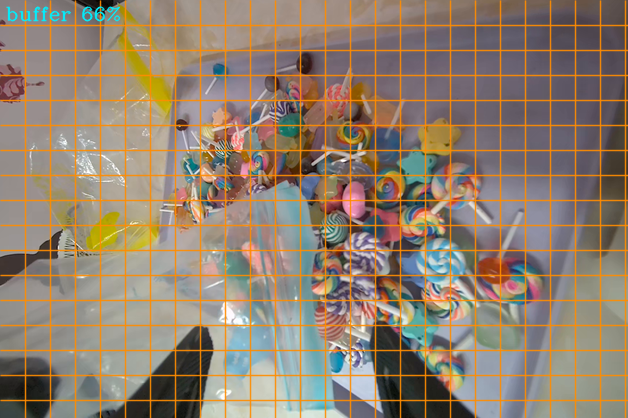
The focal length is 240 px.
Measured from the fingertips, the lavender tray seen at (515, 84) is 18.3 cm away.
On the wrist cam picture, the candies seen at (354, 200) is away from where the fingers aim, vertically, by 1.6 cm up.
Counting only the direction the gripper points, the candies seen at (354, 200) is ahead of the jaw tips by 8.5 cm.
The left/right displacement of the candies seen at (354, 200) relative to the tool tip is 4.1 cm right.
